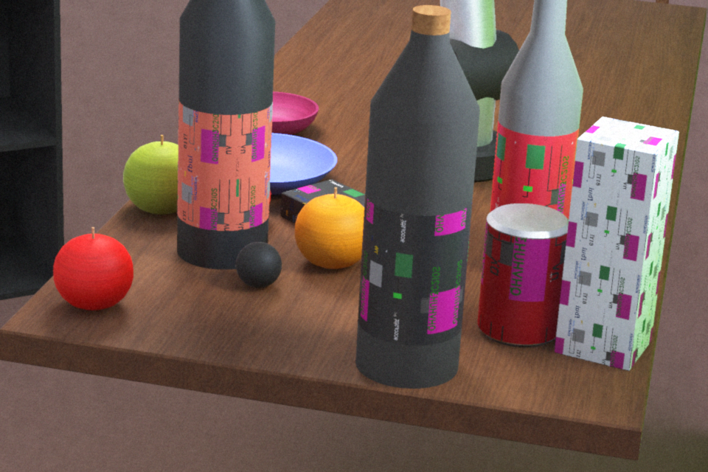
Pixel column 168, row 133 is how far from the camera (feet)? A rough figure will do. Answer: 14 ft
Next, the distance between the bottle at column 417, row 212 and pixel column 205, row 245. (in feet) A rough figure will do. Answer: 1 ft
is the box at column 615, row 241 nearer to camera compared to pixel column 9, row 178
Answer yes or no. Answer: Yes
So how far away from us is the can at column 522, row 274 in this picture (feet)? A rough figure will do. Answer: 5 ft
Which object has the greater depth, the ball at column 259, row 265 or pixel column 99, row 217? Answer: Pixel column 99, row 217
